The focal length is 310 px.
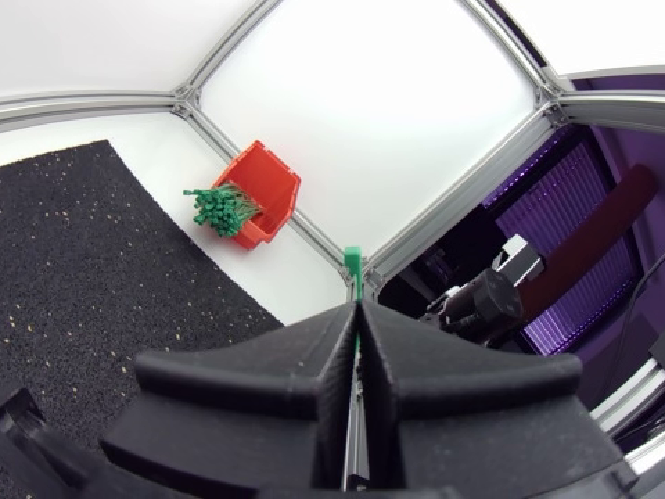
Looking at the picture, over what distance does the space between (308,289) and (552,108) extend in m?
0.769

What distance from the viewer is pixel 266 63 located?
697 millimetres

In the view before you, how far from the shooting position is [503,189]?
2.451 metres

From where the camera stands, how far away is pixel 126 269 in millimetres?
335

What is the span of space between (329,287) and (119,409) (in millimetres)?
576

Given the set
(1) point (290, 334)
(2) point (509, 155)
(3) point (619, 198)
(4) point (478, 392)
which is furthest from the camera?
(3) point (619, 198)

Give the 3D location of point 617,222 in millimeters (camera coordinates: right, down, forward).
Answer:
(2240, -164, 1720)

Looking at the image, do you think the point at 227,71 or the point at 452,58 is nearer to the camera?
the point at 452,58

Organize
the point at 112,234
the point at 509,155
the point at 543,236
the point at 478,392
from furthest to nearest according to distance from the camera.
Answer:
the point at 543,236 > the point at 509,155 > the point at 112,234 > the point at 478,392

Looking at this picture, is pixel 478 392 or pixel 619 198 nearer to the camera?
pixel 478 392

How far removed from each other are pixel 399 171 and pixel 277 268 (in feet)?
1.310

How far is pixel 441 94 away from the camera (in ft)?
2.257

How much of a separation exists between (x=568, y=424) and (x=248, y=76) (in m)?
0.873

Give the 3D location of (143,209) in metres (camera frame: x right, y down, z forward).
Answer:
(-0.294, -0.055, 0.420)

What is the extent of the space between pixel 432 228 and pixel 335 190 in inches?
10.83

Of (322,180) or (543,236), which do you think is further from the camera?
(543,236)

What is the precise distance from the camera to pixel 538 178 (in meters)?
2.202

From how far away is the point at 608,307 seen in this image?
8.543 feet

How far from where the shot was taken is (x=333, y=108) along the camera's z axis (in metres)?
0.734

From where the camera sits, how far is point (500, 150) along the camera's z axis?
69.1cm

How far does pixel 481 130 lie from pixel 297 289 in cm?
60.7

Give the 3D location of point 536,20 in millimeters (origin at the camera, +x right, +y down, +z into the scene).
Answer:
(446, -503, 443)

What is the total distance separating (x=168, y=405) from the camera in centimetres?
3.7
